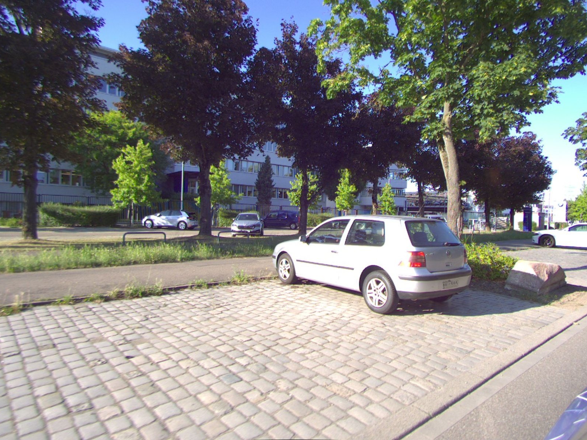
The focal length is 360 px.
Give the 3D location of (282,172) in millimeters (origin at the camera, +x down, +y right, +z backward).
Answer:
(-7560, -1777, -60470)

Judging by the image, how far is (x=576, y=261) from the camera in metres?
13.0

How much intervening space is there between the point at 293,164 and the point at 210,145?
5244 mm

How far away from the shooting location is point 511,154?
35.5m

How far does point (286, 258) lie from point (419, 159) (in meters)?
22.8

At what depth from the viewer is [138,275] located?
7.24 metres

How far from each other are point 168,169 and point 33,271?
4329cm

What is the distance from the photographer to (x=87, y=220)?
27432 mm

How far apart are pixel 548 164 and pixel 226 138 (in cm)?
3915

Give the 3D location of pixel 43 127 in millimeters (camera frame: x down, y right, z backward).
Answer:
(-3079, -8666, -12633)

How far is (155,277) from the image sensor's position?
7.11 meters

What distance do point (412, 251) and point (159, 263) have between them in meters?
5.97

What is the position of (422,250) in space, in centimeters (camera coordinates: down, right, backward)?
(43, 185, -522)

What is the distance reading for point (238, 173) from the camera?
5483 cm

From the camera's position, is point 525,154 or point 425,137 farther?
point 525,154

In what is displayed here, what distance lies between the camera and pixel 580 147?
31257 mm

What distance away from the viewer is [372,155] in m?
23.8

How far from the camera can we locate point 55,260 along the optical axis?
25.8 ft

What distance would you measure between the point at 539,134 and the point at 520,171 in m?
6.66

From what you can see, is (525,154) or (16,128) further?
(525,154)

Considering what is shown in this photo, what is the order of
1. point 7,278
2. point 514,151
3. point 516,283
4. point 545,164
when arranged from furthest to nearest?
point 545,164 → point 514,151 → point 516,283 → point 7,278

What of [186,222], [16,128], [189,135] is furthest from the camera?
[186,222]

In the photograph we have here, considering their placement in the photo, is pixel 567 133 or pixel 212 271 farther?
pixel 567 133
